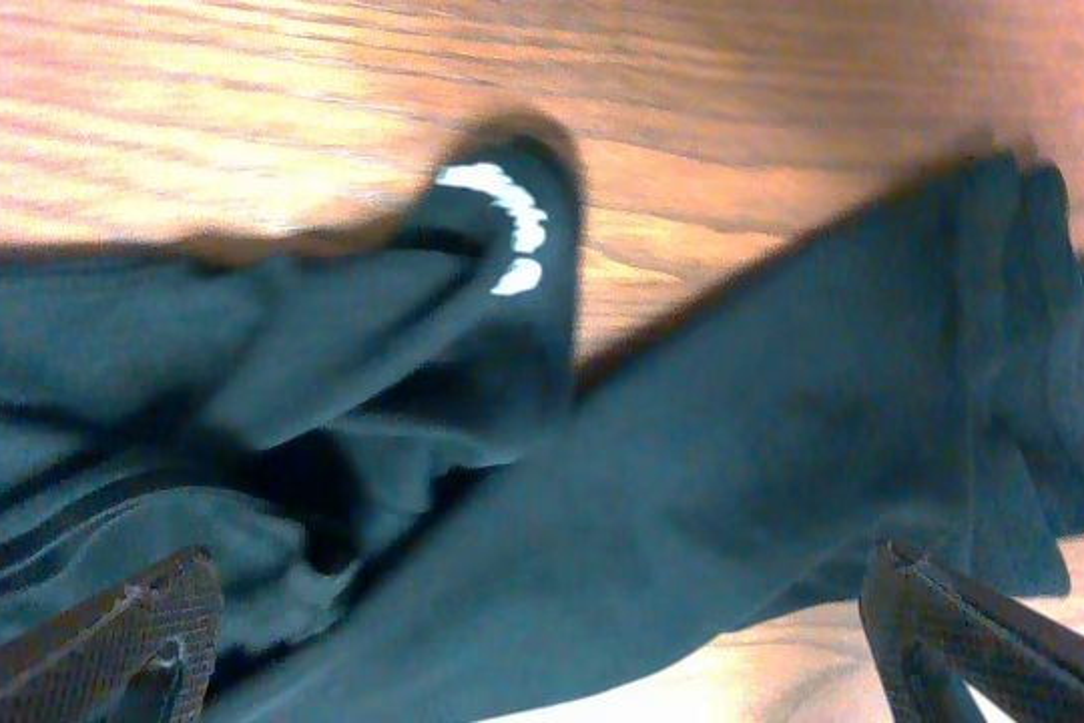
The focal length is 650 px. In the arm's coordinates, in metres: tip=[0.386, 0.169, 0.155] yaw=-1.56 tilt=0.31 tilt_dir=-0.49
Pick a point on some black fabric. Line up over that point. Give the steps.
Black fabric: at (161, 404)
Where the gripper would land: (475, 390)
Gap right in the image ≈ -0.114 m
Gap up in the image ≈ -0.005 m
Image right, in the arm's axes = (cos(yaw), sin(yaw)) = (cos(-1.56), sin(-1.56)) = (0.011, -1.000)
Image up, in the arm's axes = (-sin(yaw), cos(yaw)) = (1.000, 0.011)
Move = gap right × image right + gap up × image up = -0.114 × (0.011, -1.000) + (-0.005) × (1.000, 0.011) = (-0.006, 0.114) m
New position = tip + move = (0.386, 0.169) + (-0.006, 0.114) = (0.380, 0.283) m
Length of the move = √((-0.006)² + 0.114²) = 0.114 m
Already lined up (within 0.02 m)? 0.114 ≥ 0.02, so no
